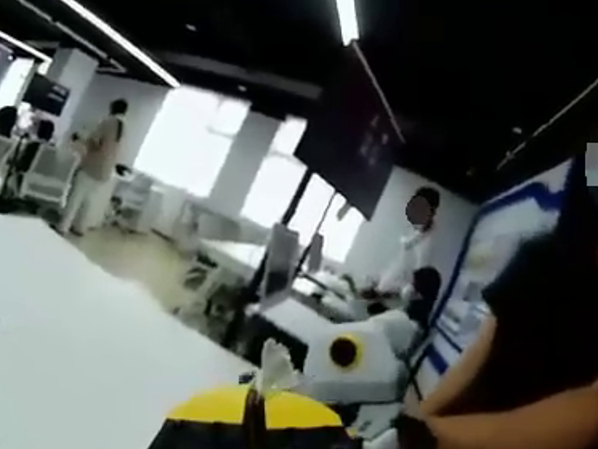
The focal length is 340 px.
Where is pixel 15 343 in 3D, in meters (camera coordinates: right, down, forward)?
(-0.458, 0.199, 0.386)

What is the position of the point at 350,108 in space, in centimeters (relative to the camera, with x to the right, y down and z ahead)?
(14.5, -31.5, 88.6)

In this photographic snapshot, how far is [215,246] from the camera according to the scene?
91.54 inches

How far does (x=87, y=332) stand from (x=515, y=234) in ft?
11.23

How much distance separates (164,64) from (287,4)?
2.70 meters

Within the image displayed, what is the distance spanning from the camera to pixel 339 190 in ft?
3.31

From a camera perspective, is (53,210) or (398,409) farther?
(53,210)

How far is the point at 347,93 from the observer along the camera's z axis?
2.771ft

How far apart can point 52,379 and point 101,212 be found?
158.28 inches

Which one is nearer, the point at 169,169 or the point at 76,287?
the point at 76,287

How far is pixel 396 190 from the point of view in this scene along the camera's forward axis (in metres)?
4.69

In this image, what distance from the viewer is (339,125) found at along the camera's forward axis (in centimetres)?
87.7

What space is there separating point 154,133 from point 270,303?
5.04 metres

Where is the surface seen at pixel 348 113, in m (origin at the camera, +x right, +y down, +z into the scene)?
(0.141, -0.303, 0.891)

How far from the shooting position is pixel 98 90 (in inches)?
205.66

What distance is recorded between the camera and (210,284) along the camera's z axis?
2.24 meters

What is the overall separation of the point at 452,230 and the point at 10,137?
5062mm

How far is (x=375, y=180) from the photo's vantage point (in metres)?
1.21

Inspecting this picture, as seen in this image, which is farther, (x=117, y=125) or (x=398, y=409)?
(x=117, y=125)

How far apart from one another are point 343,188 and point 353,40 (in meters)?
0.44

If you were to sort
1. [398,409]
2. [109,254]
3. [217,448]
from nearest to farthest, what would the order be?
[217,448] → [398,409] → [109,254]

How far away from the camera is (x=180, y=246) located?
4683mm

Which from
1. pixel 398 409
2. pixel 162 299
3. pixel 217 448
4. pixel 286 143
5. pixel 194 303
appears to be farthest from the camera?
pixel 286 143
